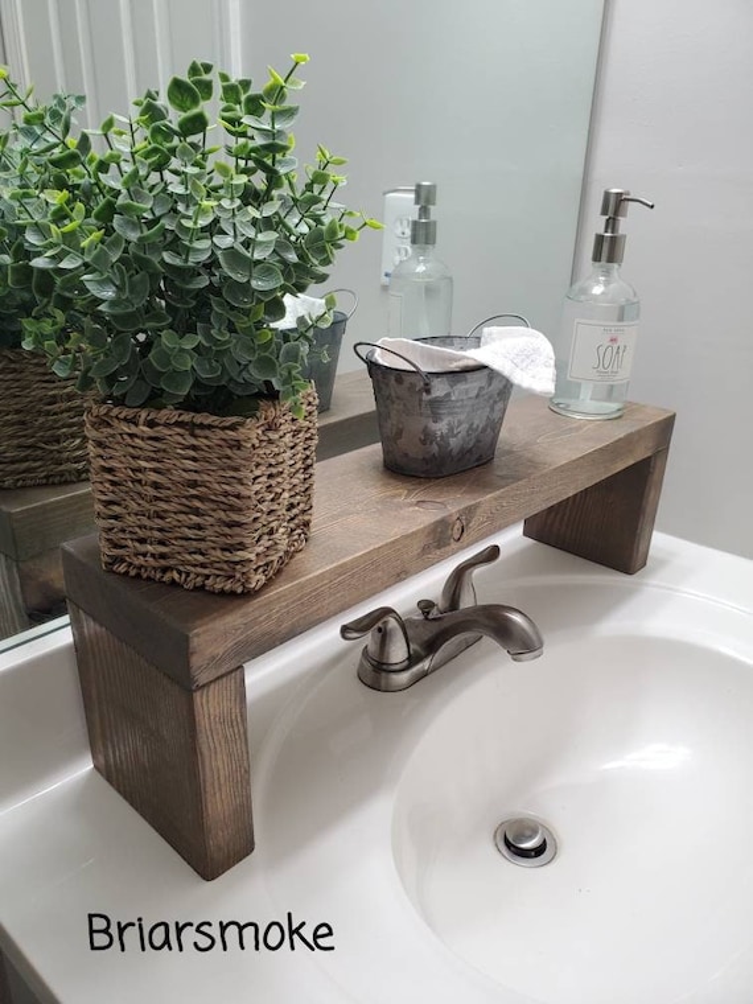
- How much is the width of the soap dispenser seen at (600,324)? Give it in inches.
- My estimate is 2.8 in.
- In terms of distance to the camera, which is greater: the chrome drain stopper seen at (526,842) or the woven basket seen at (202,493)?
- I think the chrome drain stopper.
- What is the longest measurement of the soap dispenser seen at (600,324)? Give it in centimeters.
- around 22.0 cm
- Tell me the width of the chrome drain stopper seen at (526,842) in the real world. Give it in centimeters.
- The chrome drain stopper seen at (526,842): about 5.5 cm.
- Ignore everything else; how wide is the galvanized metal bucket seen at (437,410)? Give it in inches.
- Something like 4.4 in.
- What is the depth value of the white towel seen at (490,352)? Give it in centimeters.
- Its depth is about 92.9 cm.
